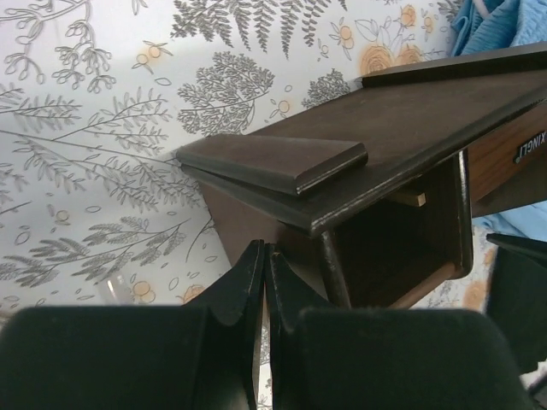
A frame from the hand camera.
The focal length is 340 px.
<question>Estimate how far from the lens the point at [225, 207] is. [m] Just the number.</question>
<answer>0.19</answer>
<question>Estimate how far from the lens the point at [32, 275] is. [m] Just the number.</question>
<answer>0.19</answer>
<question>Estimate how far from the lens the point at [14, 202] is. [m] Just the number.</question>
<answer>0.18</answer>
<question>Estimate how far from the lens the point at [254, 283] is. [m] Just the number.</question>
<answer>0.10</answer>
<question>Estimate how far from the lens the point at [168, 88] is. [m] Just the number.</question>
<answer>0.21</answer>
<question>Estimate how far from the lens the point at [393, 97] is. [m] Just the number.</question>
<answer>0.21</answer>
